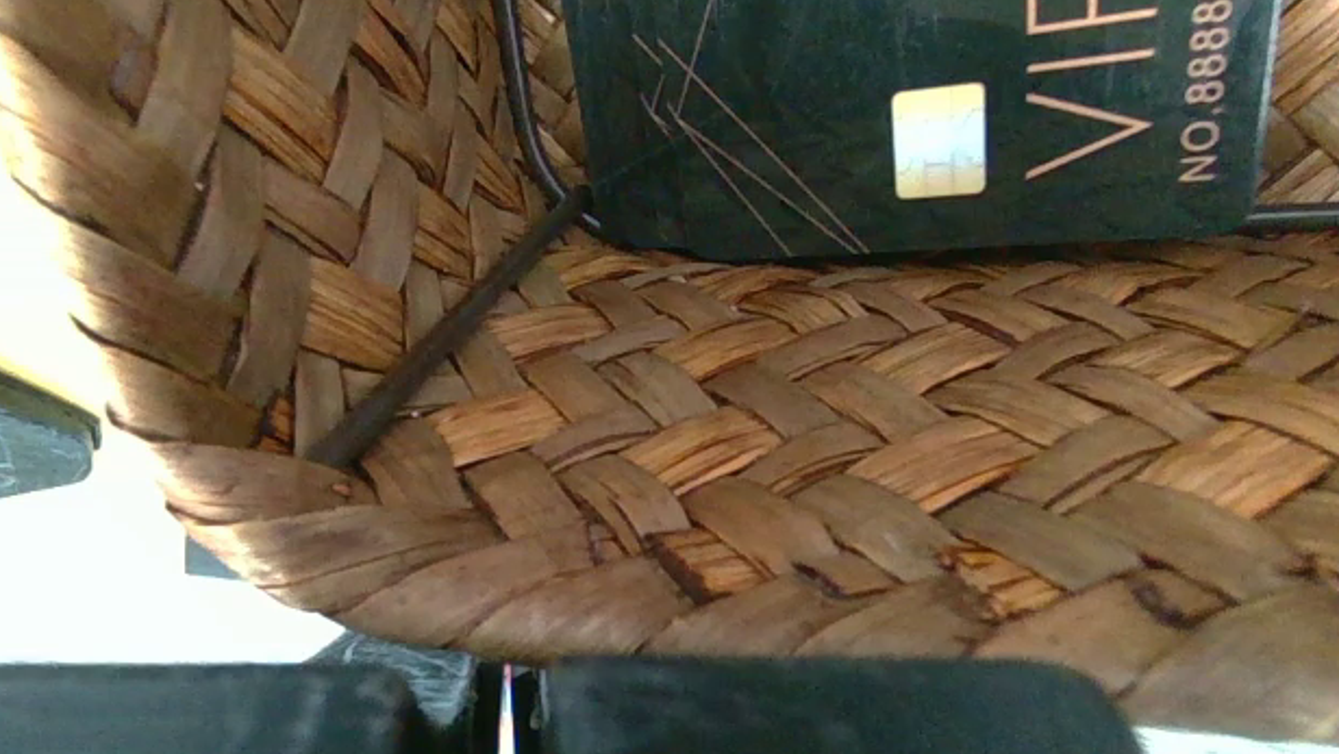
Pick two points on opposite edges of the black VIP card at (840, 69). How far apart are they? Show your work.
True span: about 6.6 cm
Opposite edges: (577, 69), (1268, 69)
Span in pixels = 1268 - 577 = 691 px
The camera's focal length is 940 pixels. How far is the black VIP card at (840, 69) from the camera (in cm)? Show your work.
Depth = focal length * true span / span in pixels = 940 * 6.6 / 691 = 9.0 cm
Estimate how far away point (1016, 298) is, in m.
0.090
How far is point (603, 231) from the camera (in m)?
0.119
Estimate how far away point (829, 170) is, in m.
0.100
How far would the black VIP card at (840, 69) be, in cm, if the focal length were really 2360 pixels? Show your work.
Depth = focal length * true span / span in pixels = 2360 * 6.6 / 691 = 22.5 cm
